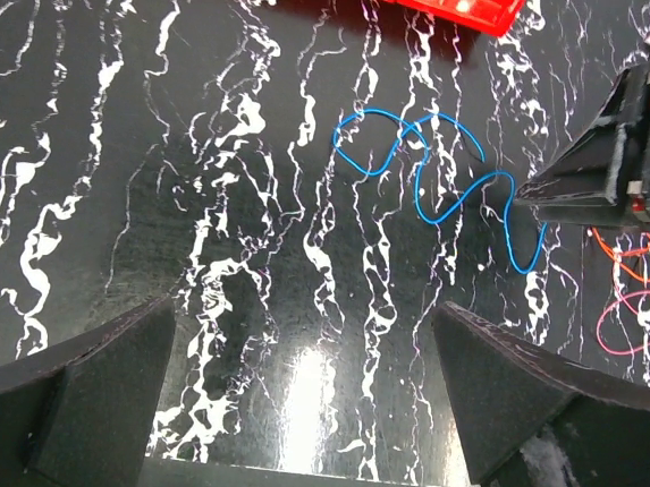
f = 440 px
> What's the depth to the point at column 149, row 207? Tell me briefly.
Looks like 36.0 centimeters.
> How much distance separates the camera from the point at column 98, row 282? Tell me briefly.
Approximately 33.7 centimeters.
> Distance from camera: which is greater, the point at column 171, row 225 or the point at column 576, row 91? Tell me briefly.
The point at column 576, row 91, by depth.
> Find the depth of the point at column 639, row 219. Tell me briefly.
It's roughly 34.3 centimeters from the lens.
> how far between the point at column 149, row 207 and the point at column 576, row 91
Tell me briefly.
Around 47.1 centimeters, point to point.
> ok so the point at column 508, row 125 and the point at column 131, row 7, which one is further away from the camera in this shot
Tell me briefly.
Looks like the point at column 508, row 125.
